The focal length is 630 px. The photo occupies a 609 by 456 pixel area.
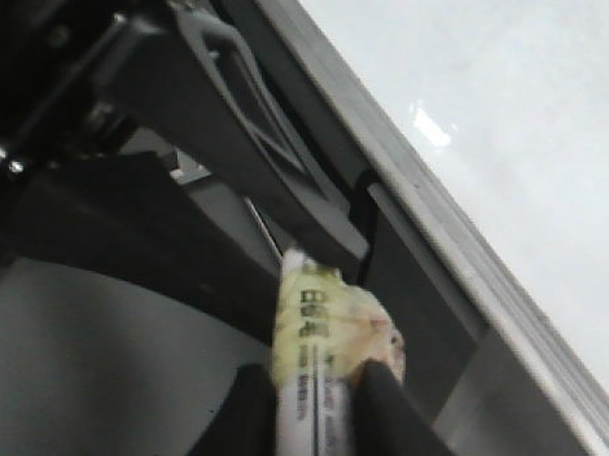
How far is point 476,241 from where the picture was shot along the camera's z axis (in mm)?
279

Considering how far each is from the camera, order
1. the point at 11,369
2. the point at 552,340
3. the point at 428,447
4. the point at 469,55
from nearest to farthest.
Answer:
the point at 428,447, the point at 552,340, the point at 469,55, the point at 11,369

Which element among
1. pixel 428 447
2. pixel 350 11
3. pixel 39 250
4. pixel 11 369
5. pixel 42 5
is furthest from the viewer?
pixel 11 369

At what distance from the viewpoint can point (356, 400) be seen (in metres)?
0.100

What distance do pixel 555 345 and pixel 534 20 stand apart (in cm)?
14.2

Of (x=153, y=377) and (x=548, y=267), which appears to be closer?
(x=548, y=267)

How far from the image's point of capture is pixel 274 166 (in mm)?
147

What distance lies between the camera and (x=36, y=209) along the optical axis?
15.2cm

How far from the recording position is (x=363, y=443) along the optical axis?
3.62 inches

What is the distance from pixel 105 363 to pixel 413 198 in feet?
2.593

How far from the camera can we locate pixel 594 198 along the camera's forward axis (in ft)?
0.830

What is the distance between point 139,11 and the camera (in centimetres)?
14.7

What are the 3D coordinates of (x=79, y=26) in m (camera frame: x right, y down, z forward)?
(-0.051, -0.046, 0.148)

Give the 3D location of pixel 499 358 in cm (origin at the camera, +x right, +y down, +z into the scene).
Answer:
(8.6, 5.8, 27.9)

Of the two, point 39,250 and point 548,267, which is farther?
point 548,267

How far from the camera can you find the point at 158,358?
997 mm

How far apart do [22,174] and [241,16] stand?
316mm

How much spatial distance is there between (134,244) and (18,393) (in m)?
0.891

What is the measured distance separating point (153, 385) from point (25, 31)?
36.04 inches

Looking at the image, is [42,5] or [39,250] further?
[39,250]

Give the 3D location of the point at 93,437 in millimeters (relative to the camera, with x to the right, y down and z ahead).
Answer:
(-310, 309, 943)

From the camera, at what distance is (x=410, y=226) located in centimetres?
30.6

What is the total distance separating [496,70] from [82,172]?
20.5 cm
